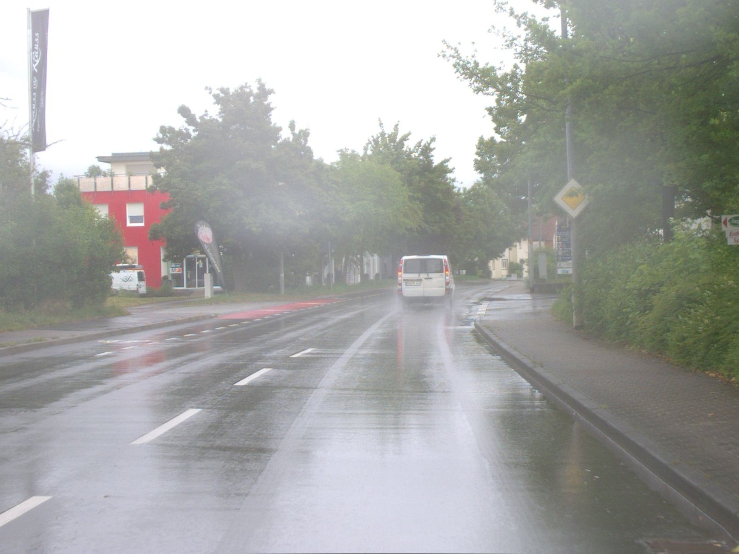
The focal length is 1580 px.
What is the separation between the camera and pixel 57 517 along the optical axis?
30.8 ft

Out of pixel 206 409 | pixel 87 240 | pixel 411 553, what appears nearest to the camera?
pixel 411 553

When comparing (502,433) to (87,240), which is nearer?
(502,433)

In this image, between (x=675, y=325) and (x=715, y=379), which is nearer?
(x=715, y=379)

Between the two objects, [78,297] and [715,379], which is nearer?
[715,379]

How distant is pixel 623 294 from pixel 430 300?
27.2 metres

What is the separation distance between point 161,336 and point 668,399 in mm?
17199

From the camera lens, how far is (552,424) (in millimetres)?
30936

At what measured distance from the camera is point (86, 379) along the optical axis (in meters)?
38.3

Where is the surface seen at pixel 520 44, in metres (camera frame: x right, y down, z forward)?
(3.19, -4.90, 33.46)

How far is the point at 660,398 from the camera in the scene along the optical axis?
52.2ft

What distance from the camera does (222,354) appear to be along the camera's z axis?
2646 inches

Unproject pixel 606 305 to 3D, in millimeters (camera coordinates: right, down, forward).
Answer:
(4300, 511, 28740)

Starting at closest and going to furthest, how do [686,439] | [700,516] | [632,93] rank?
[700,516]
[686,439]
[632,93]

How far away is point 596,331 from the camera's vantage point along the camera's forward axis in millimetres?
30170

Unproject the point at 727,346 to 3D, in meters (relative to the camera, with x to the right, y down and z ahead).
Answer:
(4.30, 0.83, 19.01)

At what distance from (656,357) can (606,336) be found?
19.2 ft

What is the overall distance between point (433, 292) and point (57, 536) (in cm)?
4486

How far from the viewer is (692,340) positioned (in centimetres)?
2067

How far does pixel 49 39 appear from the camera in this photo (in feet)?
127

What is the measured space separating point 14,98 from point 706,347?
808 inches

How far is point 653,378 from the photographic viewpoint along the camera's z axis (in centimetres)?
1867

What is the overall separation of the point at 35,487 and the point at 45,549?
7.12 ft
